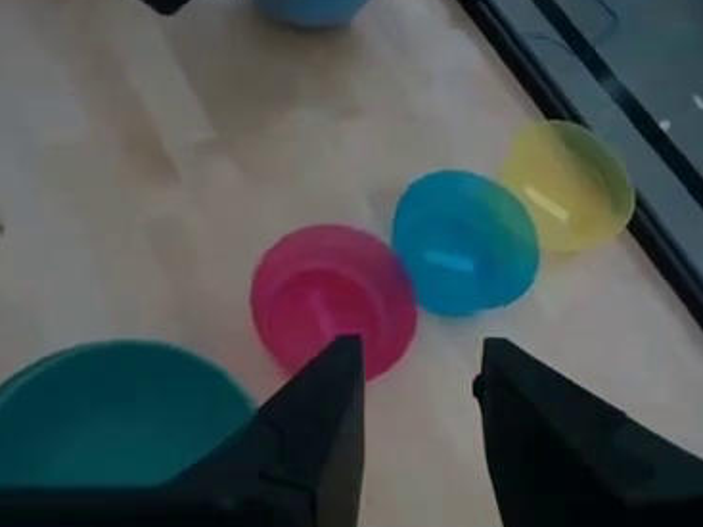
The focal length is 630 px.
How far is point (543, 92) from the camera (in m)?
0.604
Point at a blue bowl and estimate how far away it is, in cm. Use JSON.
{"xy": [468, 250], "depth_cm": 51.7}
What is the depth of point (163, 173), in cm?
49.3
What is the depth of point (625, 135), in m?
1.642
